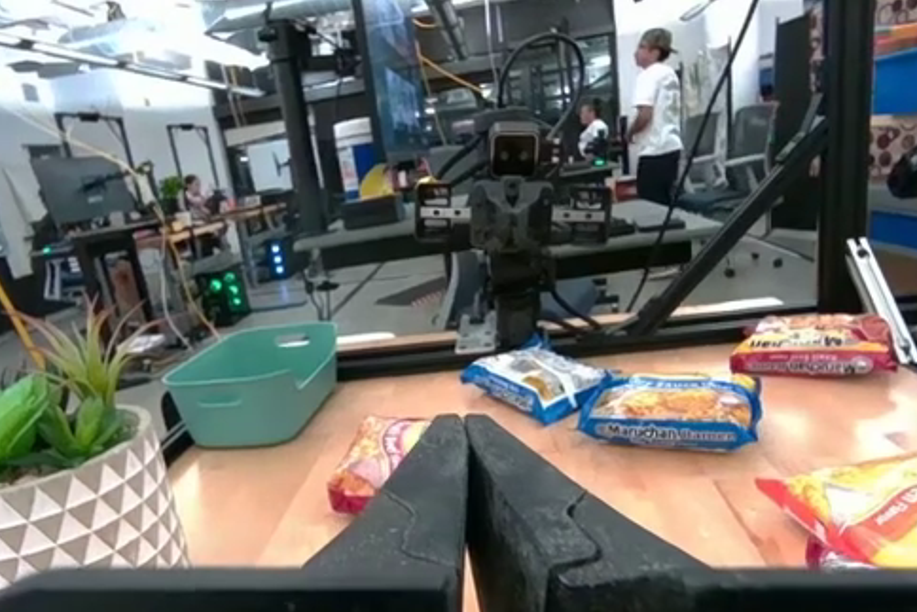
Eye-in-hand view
In standard pixel coordinates, does the potted green plant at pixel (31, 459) have a larger x-coordinate than the blue-and-white plastic Maruchan noodle packet at pixel (665, 412)? Format: JSON

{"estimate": "no"}

Swiping the blue-and-white plastic Maruchan noodle packet at pixel (665, 412) toward the gripper: left or right, from the camera's view? Format: JSON

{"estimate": "left"}

If this photo were mirrored horizontally, on which side of the potted green plant would the gripper appear, right or left? Format: JSON

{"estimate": "left"}

